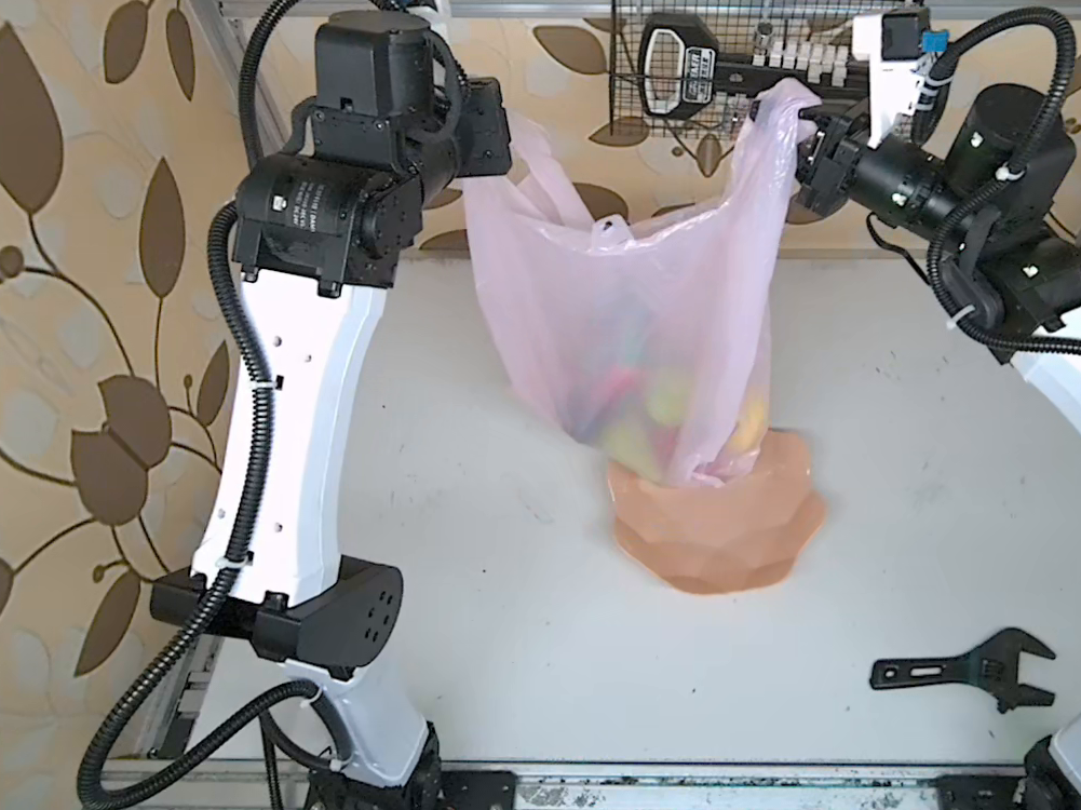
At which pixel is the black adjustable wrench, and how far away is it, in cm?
(995, 661), 83.4 cm
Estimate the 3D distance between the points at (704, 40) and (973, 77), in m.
0.413
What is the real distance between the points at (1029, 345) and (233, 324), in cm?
47.3
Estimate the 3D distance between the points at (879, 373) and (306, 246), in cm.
83.5
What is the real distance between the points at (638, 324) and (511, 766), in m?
0.459
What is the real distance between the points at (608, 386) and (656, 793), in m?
0.399
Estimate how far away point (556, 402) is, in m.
0.846
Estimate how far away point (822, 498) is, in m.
0.980
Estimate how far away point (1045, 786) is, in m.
0.660
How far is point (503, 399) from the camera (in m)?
0.847
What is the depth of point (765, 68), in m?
0.842
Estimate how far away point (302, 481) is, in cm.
42.9
